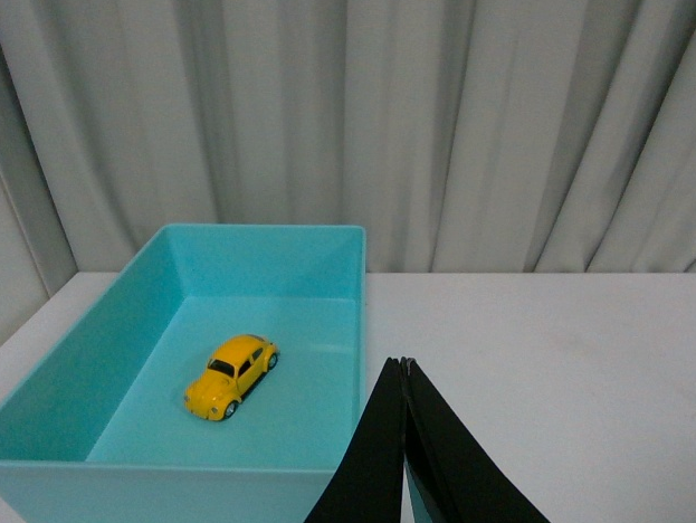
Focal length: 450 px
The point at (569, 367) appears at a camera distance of 18.7 in.
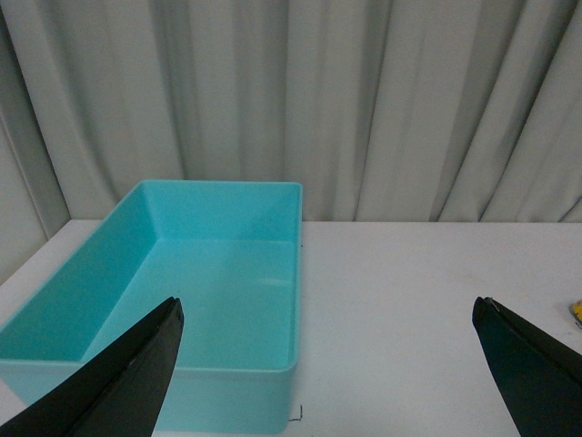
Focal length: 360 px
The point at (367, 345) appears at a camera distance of 16.0 in.
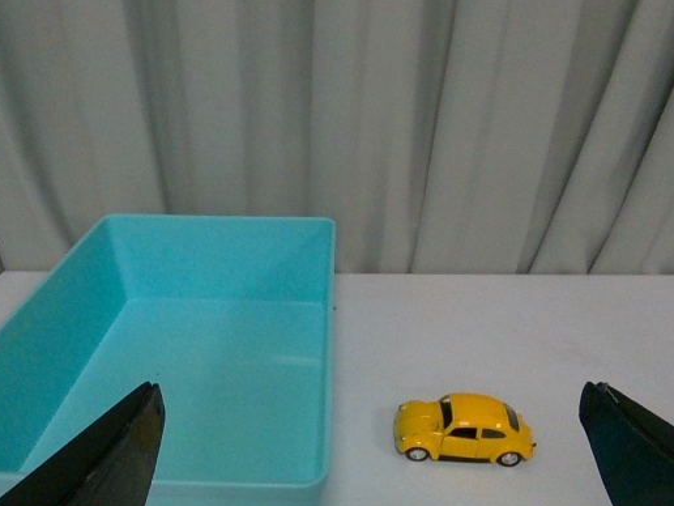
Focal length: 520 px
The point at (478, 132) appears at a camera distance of 21.3 in.
